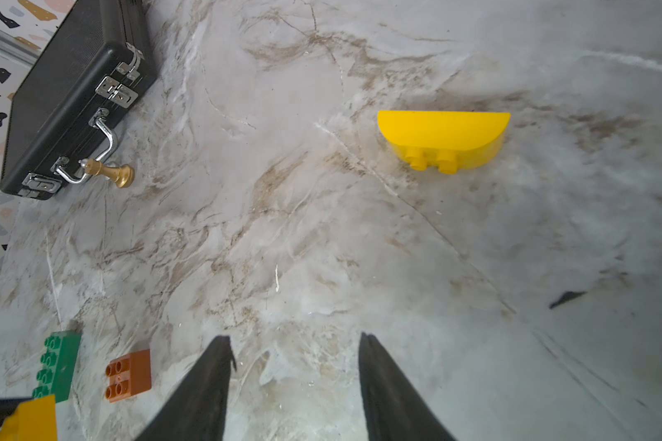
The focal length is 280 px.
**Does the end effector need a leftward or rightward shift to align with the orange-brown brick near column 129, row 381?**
left

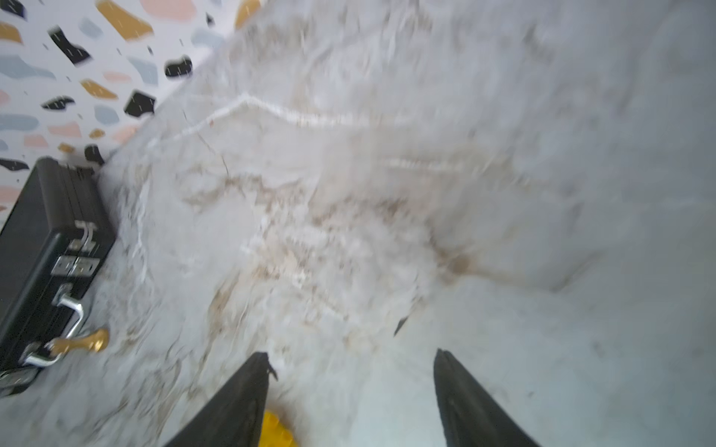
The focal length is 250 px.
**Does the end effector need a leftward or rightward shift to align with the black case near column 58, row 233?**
left

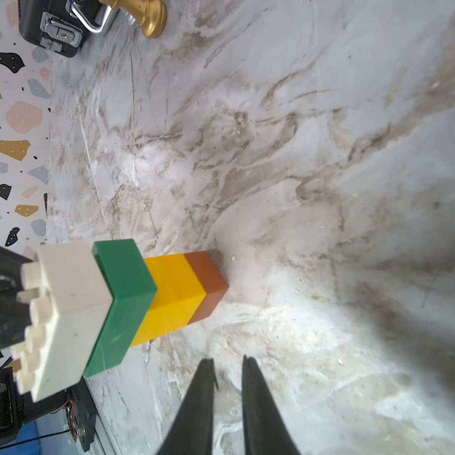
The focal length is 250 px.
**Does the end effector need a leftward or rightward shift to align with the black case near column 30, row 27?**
left

